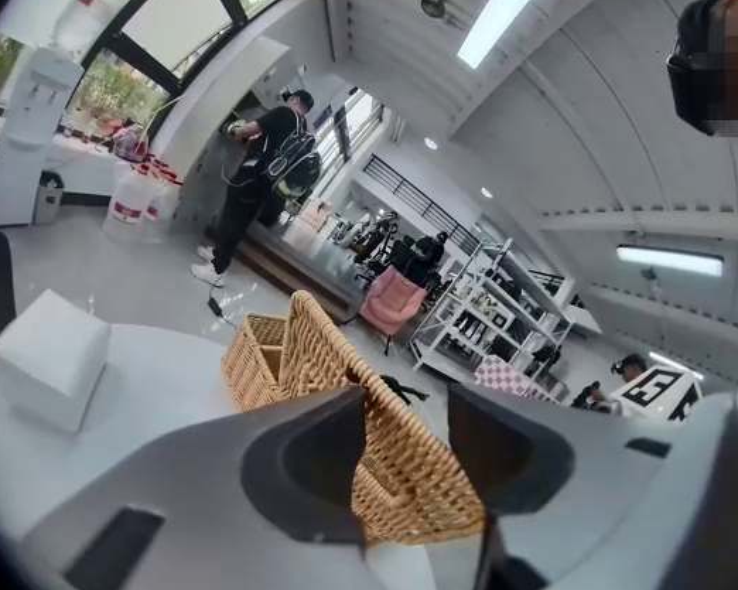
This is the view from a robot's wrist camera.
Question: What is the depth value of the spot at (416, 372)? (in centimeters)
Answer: 250.2 cm

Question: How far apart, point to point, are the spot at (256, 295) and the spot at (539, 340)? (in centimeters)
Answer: 402.6 cm

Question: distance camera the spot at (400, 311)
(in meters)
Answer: 2.593 m

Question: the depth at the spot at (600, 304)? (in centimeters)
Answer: 261.7 cm

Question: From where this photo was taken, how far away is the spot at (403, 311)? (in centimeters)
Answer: 256.1 cm

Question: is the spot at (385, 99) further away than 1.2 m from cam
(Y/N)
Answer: Y

